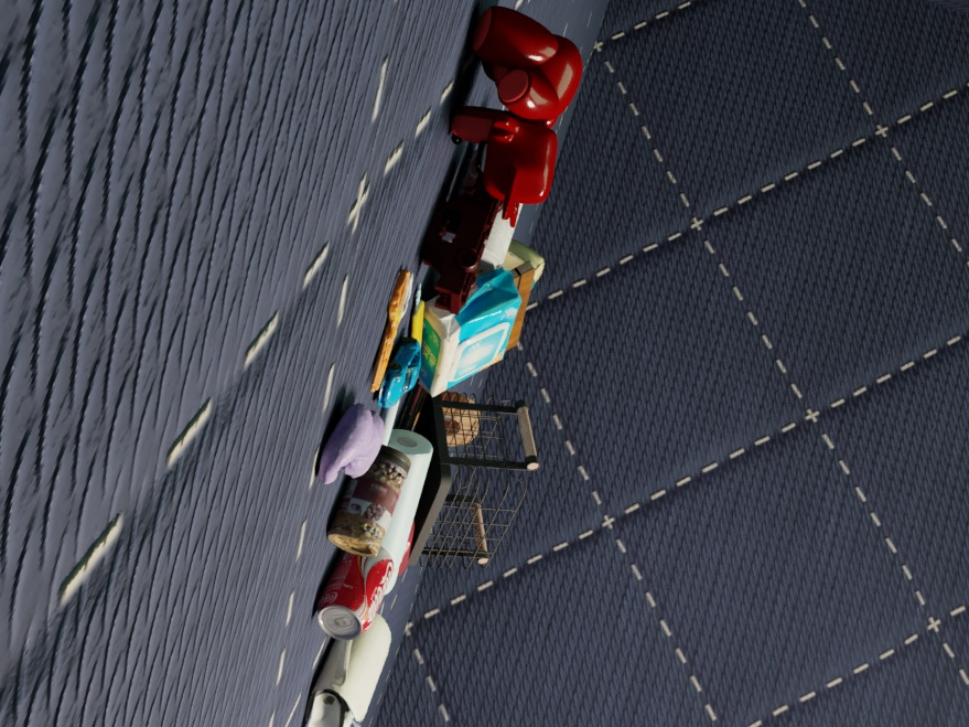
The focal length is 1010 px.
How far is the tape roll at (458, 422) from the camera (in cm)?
146.0
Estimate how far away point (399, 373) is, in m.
1.071
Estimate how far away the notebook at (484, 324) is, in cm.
136.8
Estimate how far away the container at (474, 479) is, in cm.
139.4
